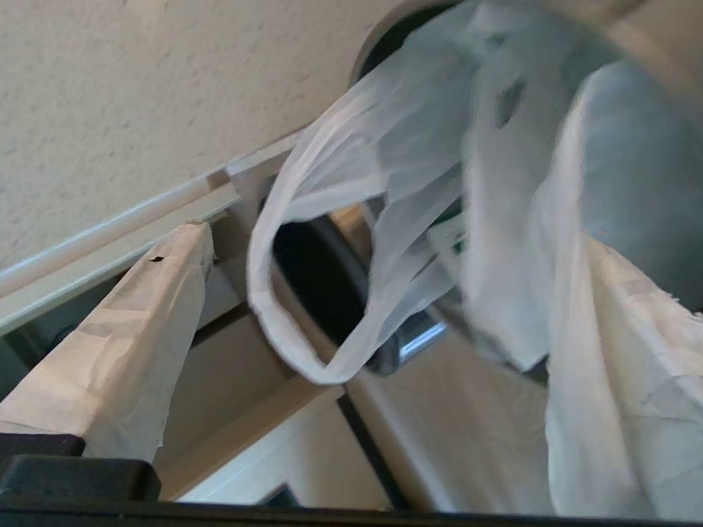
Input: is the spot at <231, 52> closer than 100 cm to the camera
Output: yes
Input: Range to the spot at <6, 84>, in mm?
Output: 314 mm
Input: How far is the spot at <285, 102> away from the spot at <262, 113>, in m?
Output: 0.024 m
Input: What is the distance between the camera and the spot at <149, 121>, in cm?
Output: 35.9 cm
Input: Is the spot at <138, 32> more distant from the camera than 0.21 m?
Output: yes
